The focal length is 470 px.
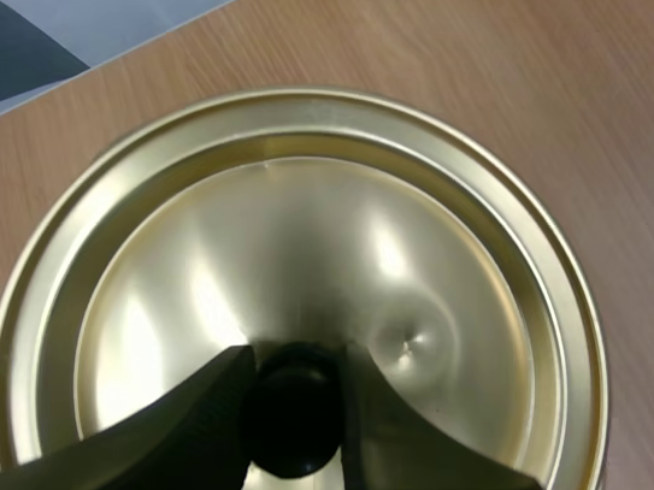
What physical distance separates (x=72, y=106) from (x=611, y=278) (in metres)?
0.304

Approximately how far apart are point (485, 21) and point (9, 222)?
11.30 inches

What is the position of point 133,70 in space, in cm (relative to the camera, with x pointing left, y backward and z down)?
(11.3, -27.8, -10.2)

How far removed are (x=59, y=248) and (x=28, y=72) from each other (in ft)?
0.879

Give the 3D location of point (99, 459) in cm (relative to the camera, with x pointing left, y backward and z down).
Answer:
(3.1, -6.5, 3.0)

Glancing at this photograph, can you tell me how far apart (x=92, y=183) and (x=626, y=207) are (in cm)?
21.8

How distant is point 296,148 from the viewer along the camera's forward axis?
0.523 ft

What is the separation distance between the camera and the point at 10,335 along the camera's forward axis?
148 mm

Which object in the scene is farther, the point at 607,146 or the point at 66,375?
the point at 607,146

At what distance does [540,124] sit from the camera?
0.726ft

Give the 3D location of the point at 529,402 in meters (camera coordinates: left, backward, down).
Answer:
(-0.063, -0.143, 0.049)

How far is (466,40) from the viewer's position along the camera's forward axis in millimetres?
238

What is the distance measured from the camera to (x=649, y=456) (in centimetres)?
18.4

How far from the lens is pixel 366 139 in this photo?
0.151 m

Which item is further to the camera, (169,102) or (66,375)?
(169,102)

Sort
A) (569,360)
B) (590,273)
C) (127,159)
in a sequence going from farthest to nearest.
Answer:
1. (590,273)
2. (127,159)
3. (569,360)

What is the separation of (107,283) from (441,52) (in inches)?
7.56

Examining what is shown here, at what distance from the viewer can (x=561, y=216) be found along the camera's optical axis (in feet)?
0.691

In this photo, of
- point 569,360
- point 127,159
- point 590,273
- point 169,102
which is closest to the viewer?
point 569,360

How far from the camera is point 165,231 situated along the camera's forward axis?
16.3 centimetres

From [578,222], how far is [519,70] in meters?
0.082

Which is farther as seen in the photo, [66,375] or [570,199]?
[570,199]

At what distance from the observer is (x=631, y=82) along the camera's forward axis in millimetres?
216
